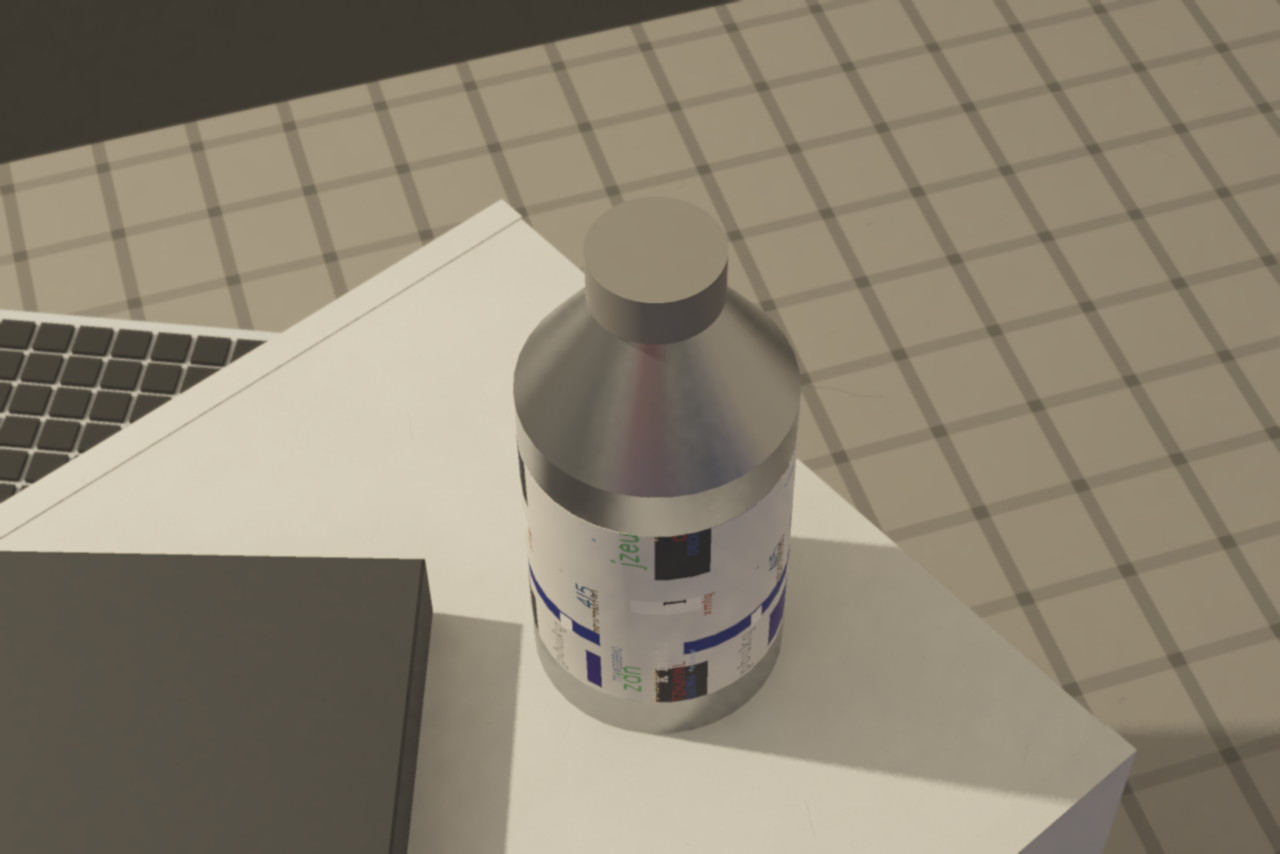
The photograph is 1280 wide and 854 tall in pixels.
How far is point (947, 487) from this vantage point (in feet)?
3.246

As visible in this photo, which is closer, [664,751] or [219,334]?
[664,751]

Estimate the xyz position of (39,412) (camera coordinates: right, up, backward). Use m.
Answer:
(-0.276, 0.007, -1.000)

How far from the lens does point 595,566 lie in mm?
490

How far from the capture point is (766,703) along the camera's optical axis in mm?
547

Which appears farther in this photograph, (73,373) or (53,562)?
(73,373)

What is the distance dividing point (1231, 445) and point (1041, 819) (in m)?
0.515

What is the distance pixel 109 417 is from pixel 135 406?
13mm

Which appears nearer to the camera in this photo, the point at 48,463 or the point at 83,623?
the point at 83,623

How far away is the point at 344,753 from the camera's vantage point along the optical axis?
1.678 feet

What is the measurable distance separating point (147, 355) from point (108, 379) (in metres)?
0.023

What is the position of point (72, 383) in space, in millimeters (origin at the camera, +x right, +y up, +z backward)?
(-263, 20, -1011)

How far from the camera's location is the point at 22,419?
99.8cm

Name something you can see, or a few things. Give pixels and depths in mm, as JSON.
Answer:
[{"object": "bottle", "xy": [657, 476], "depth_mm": 463}]

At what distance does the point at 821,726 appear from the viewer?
543 millimetres

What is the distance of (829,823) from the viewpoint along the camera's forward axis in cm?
52.6

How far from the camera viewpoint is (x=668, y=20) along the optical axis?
46.76 inches

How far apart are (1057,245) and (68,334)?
1.581 feet
